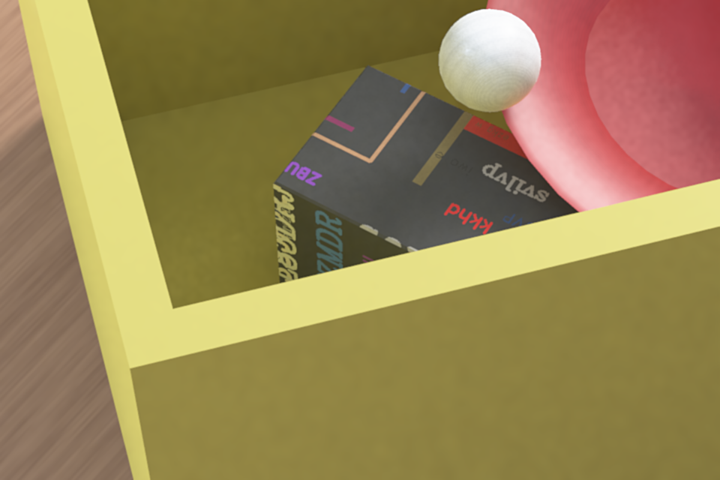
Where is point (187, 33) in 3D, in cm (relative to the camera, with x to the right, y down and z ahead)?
(-6.4, -7.7, 77.3)

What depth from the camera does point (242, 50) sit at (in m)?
0.79

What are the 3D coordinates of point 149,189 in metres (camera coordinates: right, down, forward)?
(-0.080, -0.019, 0.784)

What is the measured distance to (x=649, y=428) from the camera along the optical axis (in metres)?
0.58

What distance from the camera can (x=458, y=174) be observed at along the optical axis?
0.69m

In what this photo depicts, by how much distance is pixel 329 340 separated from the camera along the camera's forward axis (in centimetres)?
49.9

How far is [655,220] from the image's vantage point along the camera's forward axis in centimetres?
50.8

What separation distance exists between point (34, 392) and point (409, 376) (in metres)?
0.25

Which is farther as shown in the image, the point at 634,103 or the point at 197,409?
the point at 634,103

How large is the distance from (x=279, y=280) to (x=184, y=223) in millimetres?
44

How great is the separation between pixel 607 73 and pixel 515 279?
225 mm

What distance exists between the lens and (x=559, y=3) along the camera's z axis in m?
0.71

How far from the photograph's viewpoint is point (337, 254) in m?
0.70

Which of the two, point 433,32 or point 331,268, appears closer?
point 331,268

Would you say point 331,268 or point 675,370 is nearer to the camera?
point 675,370

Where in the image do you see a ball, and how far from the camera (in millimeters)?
[490, 60], 654 millimeters

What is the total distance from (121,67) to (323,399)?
0.29 m

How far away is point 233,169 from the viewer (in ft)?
2.59
